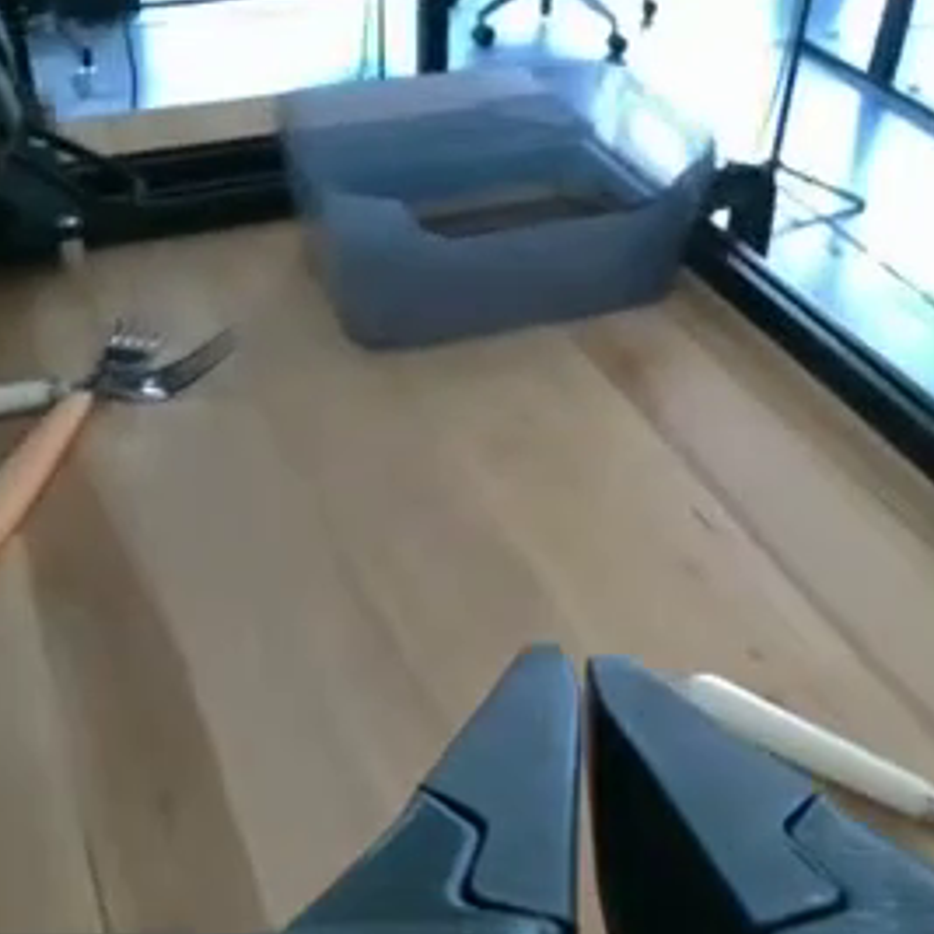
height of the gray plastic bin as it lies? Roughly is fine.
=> 76 mm
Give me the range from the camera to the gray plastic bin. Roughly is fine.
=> 676 mm
